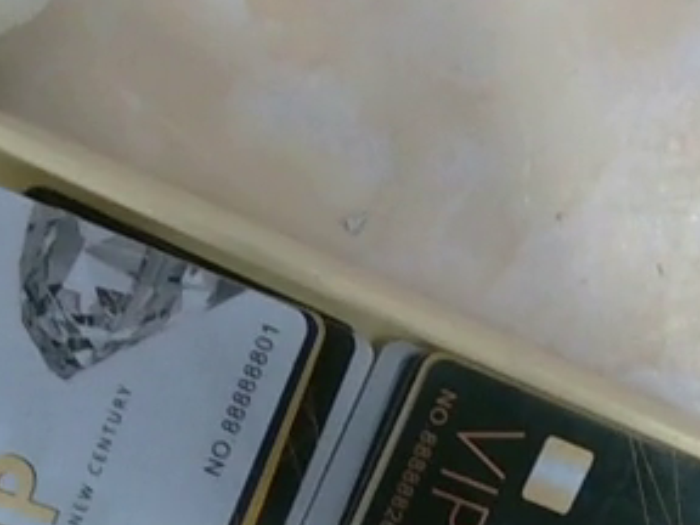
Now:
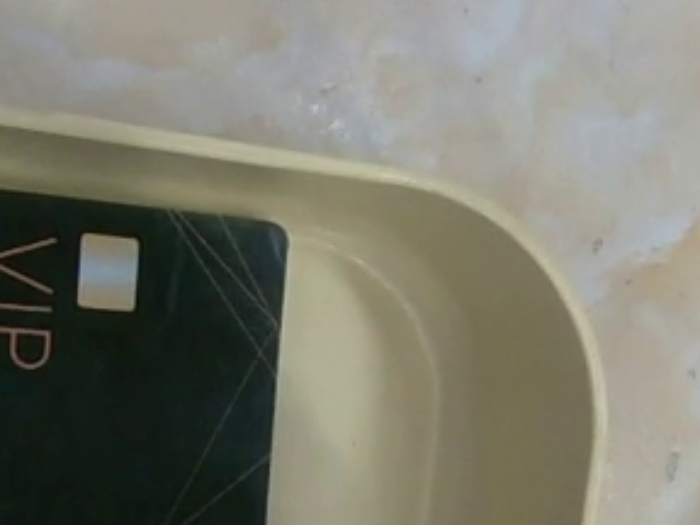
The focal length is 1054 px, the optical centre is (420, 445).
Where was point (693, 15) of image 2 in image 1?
out of view
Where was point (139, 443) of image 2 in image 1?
moved
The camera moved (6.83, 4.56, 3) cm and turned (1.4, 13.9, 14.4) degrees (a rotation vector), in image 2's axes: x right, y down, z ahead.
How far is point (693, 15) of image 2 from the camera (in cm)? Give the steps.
In image 1: out of view, so can't triangulate
Estimated depth ~ 20.3 cm
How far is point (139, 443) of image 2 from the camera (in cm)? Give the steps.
In image 1: it moved, so can't triangulate
Estimated depth ~ 16.2 cm
